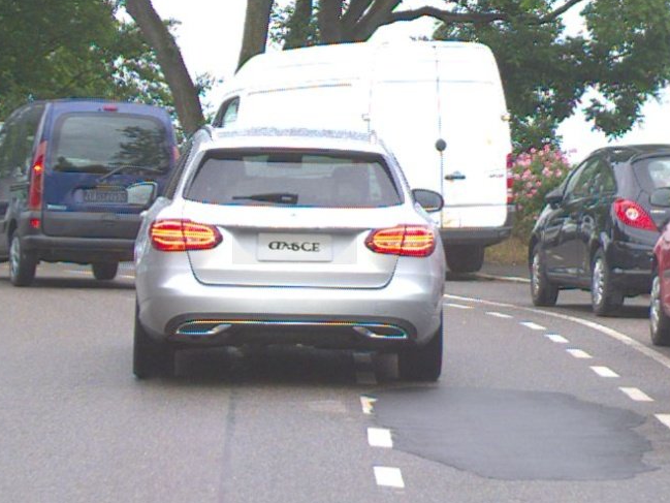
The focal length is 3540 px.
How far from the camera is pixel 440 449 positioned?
52.7ft

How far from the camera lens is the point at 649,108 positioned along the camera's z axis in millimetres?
51931

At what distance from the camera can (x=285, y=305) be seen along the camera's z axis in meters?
19.1

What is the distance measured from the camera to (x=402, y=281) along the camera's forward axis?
19.2 meters

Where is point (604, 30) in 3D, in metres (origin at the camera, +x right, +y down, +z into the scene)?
(4.02, -3.27, 52.64)

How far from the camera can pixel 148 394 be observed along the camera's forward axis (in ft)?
62.9

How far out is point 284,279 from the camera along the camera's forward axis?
19138 mm

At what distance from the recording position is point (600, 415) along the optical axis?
18.0m

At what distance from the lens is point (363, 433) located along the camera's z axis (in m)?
16.7

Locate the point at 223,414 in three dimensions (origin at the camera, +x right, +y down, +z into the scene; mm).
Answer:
(-554, 806, 17627)

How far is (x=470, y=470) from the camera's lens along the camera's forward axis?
15.2 meters

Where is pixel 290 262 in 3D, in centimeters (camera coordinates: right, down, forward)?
(-24, 6, 1913)
